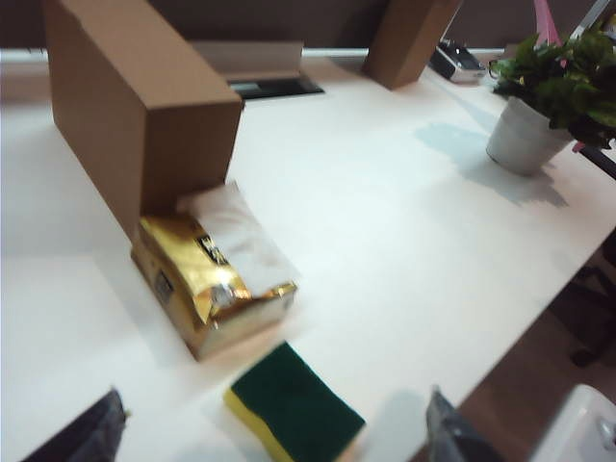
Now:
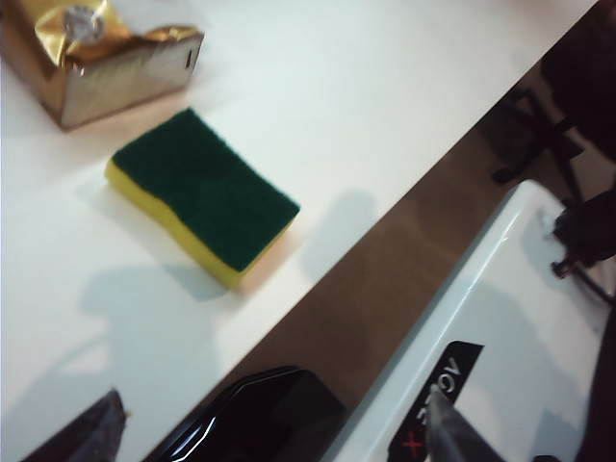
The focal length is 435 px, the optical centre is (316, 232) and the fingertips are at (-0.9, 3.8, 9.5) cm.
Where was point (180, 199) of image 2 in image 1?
[274, 417]
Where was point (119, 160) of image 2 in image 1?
[235, 387]
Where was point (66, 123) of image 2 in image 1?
[200, 356]
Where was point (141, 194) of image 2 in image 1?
[247, 413]
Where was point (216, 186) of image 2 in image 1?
[300, 404]
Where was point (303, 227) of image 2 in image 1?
[367, 437]
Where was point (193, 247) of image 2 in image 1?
[280, 458]
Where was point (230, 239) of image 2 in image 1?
[309, 451]
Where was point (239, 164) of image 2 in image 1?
[318, 384]
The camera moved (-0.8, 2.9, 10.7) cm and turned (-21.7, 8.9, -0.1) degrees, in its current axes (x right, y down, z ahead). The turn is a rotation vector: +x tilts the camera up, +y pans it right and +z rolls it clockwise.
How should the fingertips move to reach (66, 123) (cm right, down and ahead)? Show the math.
Same point in image 1: (200, 356)
Lens distortion: small
Corrected for the turn = (200, 356) rotated by (21.7, -8.9, 0.1) degrees = (129, 189)
Parallax in y = 189 - 123 = 66 px
Pixels from centre = 189 - 232 = -43 px
Depth = (focal length * move down - pixels from centre * move ahead) / parallax = (435 * 2.9 - (-43) * 10.7) / 66 = (1261.5 - (-460.1)) / 66 = 1721.6 / 66 = 26.1 cm
Right of the camera ≈ -14.8 cm
Down from the camera ≈ -6.5 cm
From the fingertips = (right, down, depth) - fingertips = (-14.8, -6.5, 26.1) - (-0.9, 3.8, 9.5) = (-13.9, -10.3, 16.6) cm
Between the fingers? no
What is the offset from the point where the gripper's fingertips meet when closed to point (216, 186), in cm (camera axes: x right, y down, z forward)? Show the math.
Same point in image 1: (300, 404)
Lens distortion: small
Corrected for the turn = (300, 404) rotated by (21.7, -8.9, 0.1) degrees = (234, 232)
Parallax in y = 232 - 186 = 46 px
Pixels from centre = 232 - 232 = 0 px
Depth = (focal length * move down - pixels from centre * move ahead) / parallax = (435 * 2.9 - 0 * 10.7) / 46 = (1261.5 - 0) / 46 = 1261.5 / 46 = 27.4 cm
Right of the camera = (x - centre x) * depth / focal length = (216 - 316) * 27.4 / 435 = -6.3 cm
Down from the camera = (y - centre y) * depth / focal length = (186 - 232) * 27.4 / 435 = -2.9 cm
From the fingertips = (right, down, depth) - fingertips = (-6.3, -2.9, 27.4) - (-0.9, 3.8, 9.5) = (-5.4, -6.7, 17.9) cm
Between the fingers? no
